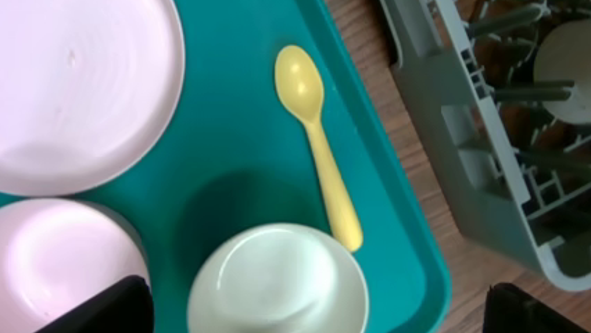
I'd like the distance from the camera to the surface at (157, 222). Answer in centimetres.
~33.8 cm.

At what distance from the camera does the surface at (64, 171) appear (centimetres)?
~32.2 cm.

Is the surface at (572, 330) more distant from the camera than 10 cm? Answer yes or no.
No.

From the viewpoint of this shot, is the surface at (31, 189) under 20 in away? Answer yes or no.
Yes.

